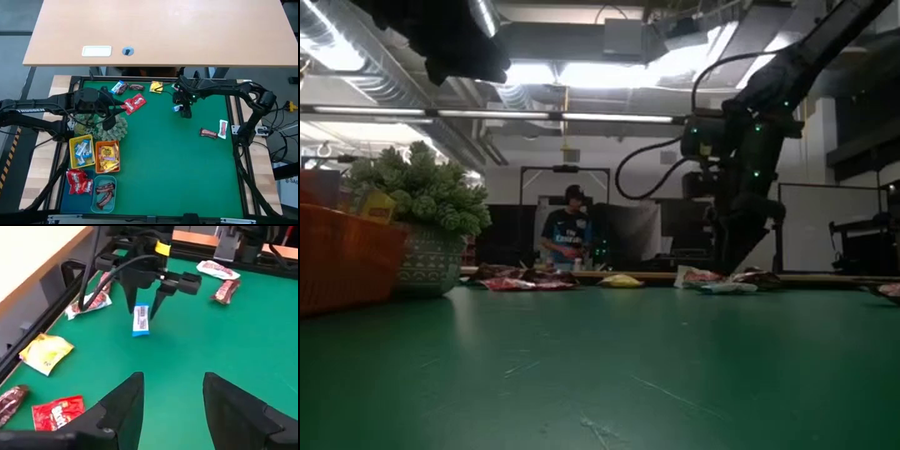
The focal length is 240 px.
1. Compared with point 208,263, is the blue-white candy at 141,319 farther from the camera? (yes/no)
No.
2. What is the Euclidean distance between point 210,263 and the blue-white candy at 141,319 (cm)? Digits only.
26.3
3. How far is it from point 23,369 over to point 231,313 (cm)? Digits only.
41.6
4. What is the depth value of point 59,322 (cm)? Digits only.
48.7
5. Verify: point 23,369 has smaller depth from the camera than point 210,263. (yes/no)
Yes.
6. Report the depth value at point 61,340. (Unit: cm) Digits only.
44.0
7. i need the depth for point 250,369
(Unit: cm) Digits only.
41.2
